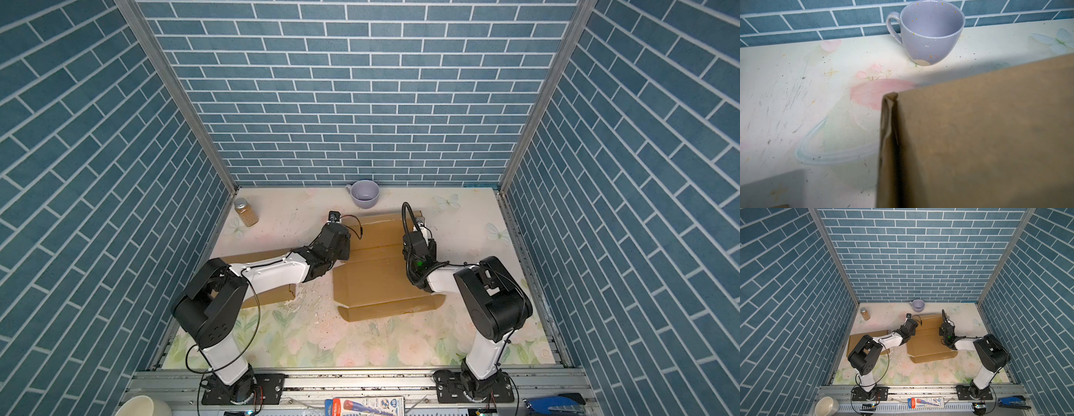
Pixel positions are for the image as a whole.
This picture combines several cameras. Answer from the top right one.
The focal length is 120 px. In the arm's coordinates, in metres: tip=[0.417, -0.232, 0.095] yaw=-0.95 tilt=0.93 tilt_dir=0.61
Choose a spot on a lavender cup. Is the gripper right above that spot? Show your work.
Lavender cup: pixel (929, 32)
Where the gripper would land: (900, 179)
Offset right in the picture ≈ 0.070 m
Offset up in the picture ≈ 0.287 m
Picture right, in the arm's axes = (cos(yaw), sin(yaw)) = (cos(-0.95), sin(-0.95)) = (0.582, -0.813)
Picture up, in the arm's axes = (-sin(yaw), cos(yaw)) = (0.813, 0.582)
Move = offset right × picture right + offset up × picture up = 0.070 × (0.582, -0.813) + 0.287 × (0.813, 0.582) = (0.274, 0.110) m
New position = tip + move = (0.417, -0.232) + (0.274, 0.110) = (0.691, -0.122) m
Distance to move = √(0.274² + 0.110²) = 0.295 m
Lined up (within 0.02 m)? 0.295 ≥ 0.02, so no
